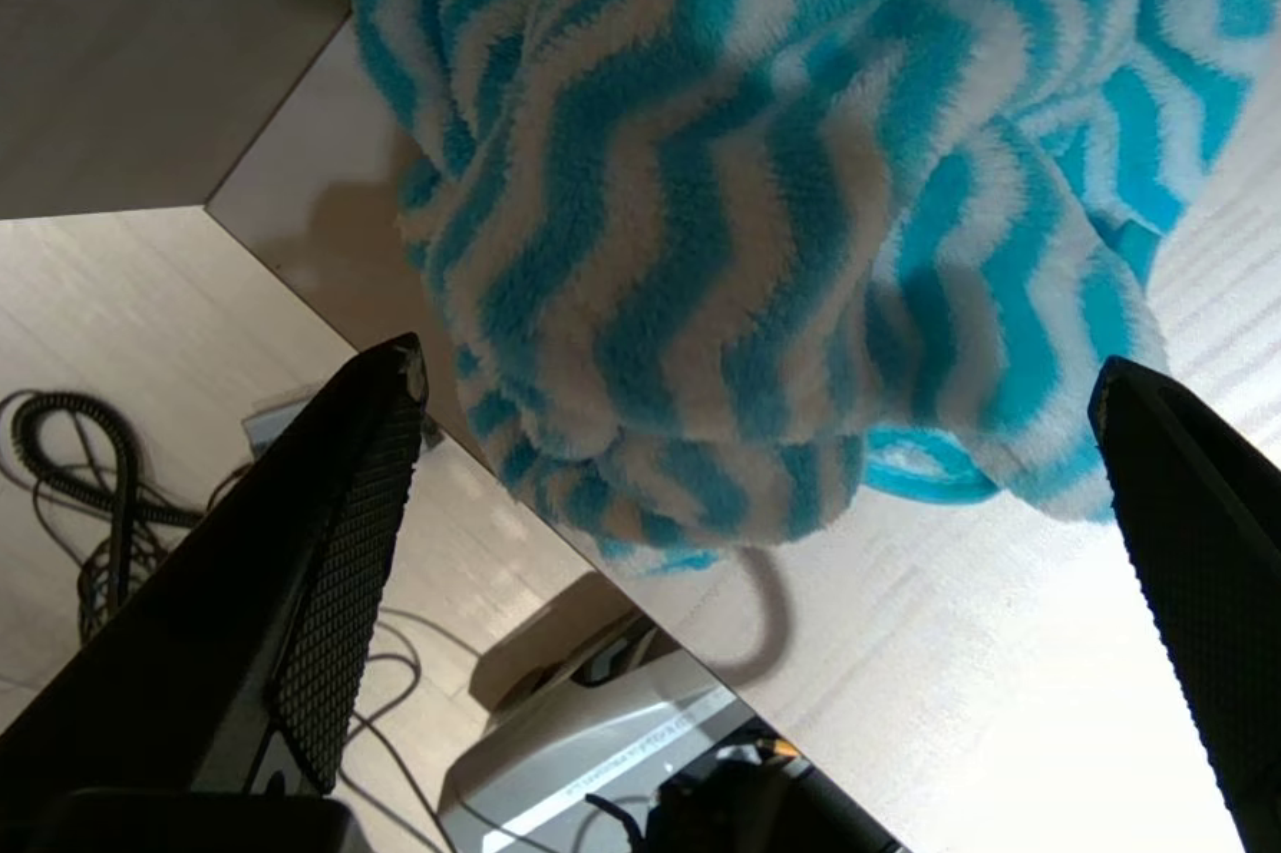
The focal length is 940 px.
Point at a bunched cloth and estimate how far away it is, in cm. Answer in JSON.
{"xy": [788, 169], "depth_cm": 13.2}
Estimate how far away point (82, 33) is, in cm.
17.7
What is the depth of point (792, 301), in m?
0.134
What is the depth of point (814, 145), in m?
0.132
